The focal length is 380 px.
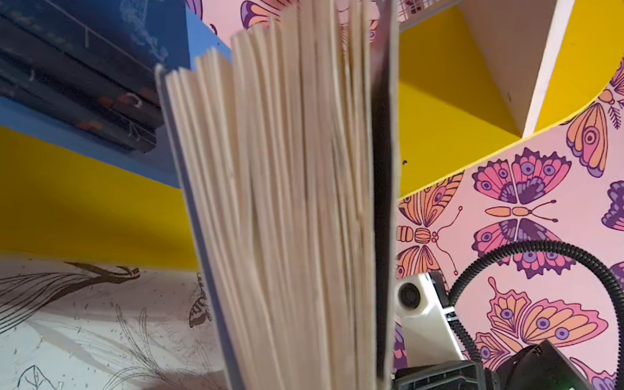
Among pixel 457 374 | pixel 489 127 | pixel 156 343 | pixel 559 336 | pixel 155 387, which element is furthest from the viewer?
pixel 559 336

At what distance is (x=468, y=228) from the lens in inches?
29.71

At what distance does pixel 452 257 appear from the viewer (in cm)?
75.1

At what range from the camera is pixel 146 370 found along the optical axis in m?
0.347

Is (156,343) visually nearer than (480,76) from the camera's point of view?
Yes

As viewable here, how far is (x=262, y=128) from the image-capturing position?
7.6 cm

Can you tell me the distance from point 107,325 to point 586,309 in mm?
727

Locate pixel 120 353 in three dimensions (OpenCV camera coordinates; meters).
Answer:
(-0.166, 0.131, 0.332)

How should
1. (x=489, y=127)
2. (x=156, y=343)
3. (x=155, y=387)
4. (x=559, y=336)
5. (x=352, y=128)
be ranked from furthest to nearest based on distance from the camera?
(x=559, y=336) > (x=489, y=127) > (x=156, y=343) > (x=155, y=387) > (x=352, y=128)

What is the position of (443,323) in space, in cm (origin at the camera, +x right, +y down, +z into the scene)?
(10.8, 10.0, 30.3)

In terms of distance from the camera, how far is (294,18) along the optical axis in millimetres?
76

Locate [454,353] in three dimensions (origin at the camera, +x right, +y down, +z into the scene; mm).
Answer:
(115, 121, 296)

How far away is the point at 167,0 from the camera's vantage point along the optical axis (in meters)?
0.232

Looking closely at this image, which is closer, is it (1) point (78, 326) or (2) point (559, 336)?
(1) point (78, 326)

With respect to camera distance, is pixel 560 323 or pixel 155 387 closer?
pixel 155 387

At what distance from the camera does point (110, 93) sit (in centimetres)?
19.5

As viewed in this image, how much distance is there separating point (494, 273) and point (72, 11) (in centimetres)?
73.3

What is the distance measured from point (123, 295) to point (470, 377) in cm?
31.0

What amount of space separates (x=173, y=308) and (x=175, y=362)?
0.055m

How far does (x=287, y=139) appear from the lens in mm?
75

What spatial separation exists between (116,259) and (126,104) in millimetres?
207

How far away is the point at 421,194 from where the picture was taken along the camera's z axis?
81.1 cm

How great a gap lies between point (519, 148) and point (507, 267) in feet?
0.728
